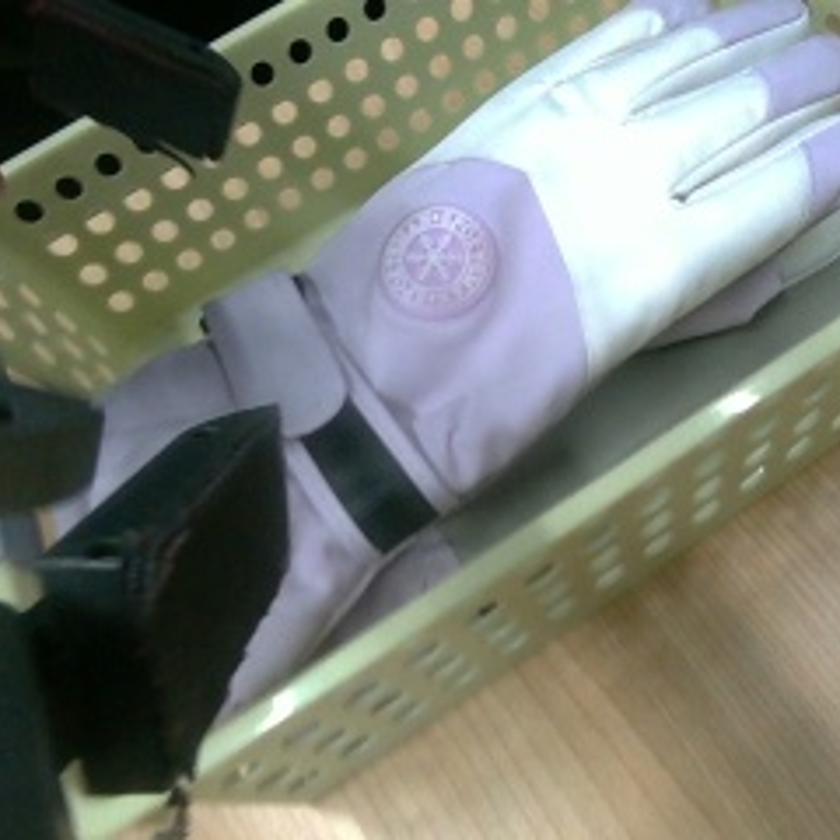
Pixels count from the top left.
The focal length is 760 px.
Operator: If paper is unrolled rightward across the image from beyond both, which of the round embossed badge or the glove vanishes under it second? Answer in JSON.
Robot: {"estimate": "the glove"}
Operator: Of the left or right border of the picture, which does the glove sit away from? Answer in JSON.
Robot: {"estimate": "left"}
